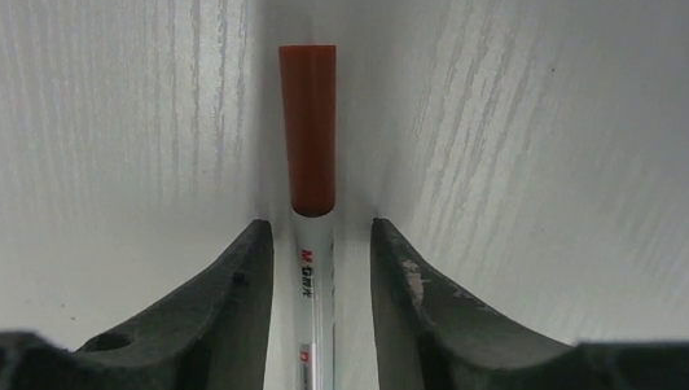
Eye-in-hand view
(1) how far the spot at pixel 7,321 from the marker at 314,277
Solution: 98mm
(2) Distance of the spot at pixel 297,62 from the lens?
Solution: 116mm
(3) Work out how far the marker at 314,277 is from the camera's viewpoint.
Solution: 146mm
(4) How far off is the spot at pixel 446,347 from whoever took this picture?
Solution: 69mm
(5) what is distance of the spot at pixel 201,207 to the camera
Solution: 147mm
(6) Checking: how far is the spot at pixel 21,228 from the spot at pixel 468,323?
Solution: 126mm
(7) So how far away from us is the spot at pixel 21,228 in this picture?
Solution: 150mm
